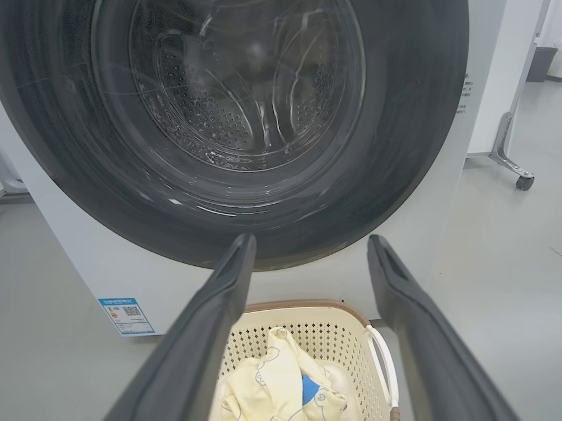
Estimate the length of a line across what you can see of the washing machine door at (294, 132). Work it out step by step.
Real size ≈ 45.9 cm
Opposite edges: (19, 132), (447, 132)
Size in the image = 447 - 19 = 428 px
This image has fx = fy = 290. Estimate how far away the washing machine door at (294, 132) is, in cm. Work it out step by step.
Distance from the camera = focal length * real size / size in the image = 290 * 45.9 / 428 = 31.1 cm
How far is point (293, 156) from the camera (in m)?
0.403
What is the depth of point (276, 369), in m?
0.380
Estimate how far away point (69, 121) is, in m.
0.313
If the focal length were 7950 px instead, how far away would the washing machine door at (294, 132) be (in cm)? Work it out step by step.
Distance from the camera = focal length * real size / size in the image = 7950 * 45.9 / 428 = 852.6 cm
